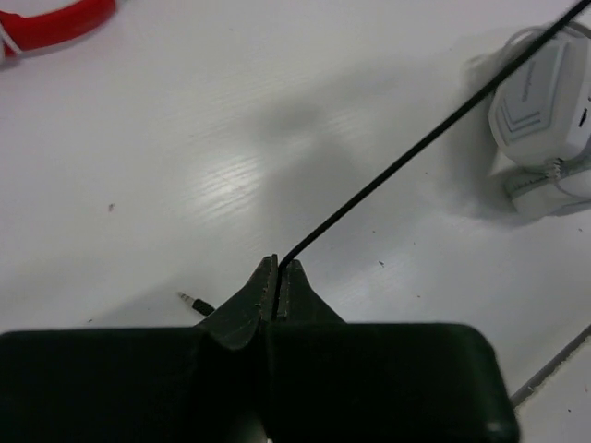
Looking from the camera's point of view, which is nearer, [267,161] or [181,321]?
[181,321]

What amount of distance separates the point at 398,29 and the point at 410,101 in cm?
6.8

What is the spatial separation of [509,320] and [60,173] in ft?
1.375

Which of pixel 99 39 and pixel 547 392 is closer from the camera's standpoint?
pixel 99 39

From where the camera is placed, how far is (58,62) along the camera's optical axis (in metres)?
0.237

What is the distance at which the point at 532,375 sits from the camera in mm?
380

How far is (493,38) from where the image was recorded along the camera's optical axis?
0.374 m

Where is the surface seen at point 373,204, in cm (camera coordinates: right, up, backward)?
(6.5, 1.5, -31.7)

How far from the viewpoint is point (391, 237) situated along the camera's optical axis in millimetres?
323

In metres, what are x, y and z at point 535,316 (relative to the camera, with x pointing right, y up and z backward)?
(0.253, -0.101, -0.384)

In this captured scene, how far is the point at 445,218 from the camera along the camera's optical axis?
345 millimetres

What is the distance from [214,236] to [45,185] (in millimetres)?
113

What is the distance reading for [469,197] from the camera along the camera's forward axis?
356 millimetres

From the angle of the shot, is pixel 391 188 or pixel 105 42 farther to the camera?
pixel 391 188

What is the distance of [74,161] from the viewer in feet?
0.782

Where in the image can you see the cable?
(416,148)

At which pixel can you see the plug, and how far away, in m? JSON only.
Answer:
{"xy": [195, 301], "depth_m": 0.261}

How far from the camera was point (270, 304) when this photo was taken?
9.7 cm
